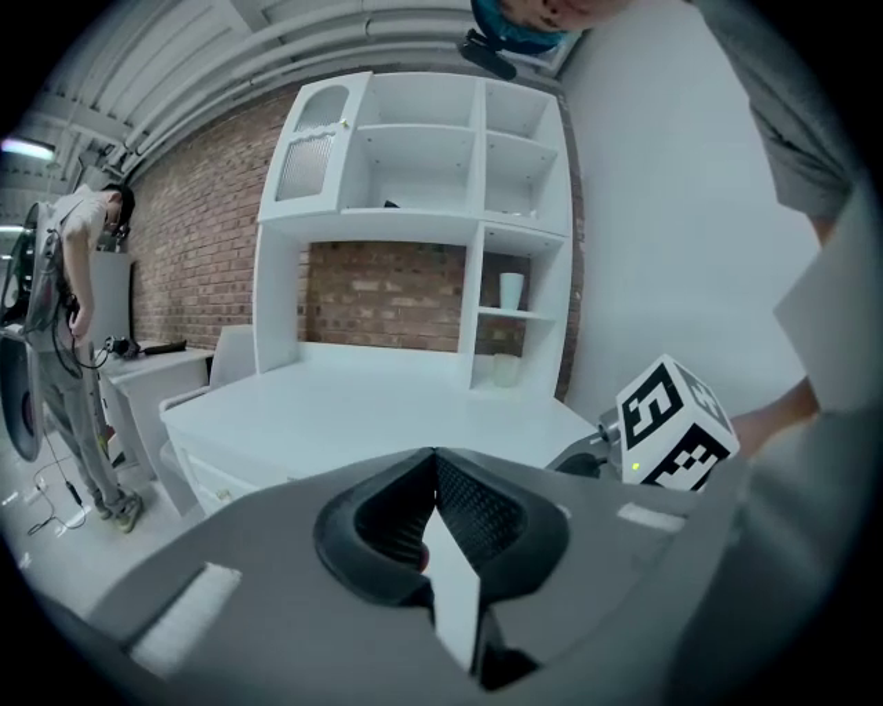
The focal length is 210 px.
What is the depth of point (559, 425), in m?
0.450
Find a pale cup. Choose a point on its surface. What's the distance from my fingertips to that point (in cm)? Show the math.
Where the fingertips would meet: at (454, 446), depth ≈ 11.0 cm
Pale cup: at (511, 290), depth ≈ 65.8 cm
Forward = object depth - fingertip depth = 65.8 - 11.0 = 54.8 cm
Right of the fingertips ≈ 22.6 cm
Down from the fingertips ≈ -25.4 cm
Straight-line distance = √(forward² + right² + down²) = √(54.8² + 22.6² + (-25.4)²) = 64.5 cm
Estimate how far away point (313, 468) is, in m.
0.259
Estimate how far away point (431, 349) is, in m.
0.924
